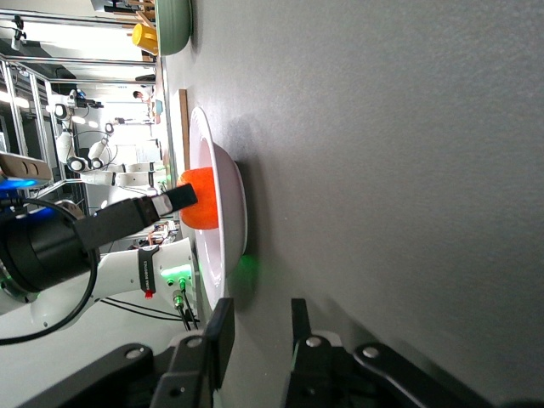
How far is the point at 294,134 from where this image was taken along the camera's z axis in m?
0.193

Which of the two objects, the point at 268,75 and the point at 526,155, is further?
the point at 268,75

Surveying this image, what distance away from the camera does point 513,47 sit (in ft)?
0.246

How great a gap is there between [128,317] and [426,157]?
105.7 cm

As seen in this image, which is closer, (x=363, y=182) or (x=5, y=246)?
(x=363, y=182)

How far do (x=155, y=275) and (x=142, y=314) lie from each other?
126mm

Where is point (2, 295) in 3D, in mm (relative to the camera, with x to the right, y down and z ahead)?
(-240, 80, 288)

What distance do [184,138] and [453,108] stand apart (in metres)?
0.748

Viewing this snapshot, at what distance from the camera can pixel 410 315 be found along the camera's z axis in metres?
0.114

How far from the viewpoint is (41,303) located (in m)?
0.725

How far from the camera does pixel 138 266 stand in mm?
854

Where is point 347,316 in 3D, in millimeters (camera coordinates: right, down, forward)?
(34, 53, 155)

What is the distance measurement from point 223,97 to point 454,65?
0.314 metres

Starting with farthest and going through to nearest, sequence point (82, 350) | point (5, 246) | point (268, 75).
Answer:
1. point (82, 350)
2. point (5, 246)
3. point (268, 75)

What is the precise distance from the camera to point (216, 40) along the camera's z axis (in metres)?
0.381

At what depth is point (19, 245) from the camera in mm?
281

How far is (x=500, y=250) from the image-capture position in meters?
0.082

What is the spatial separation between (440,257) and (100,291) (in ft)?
2.948

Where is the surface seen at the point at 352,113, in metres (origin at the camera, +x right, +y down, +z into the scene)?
(0.032, -0.038, 0.137)

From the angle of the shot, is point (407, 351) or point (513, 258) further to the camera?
point (407, 351)

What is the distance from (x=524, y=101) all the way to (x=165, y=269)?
2.896 feet

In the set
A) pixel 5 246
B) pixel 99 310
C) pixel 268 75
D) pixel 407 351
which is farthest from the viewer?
pixel 99 310

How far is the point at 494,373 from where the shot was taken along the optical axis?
0.086 m
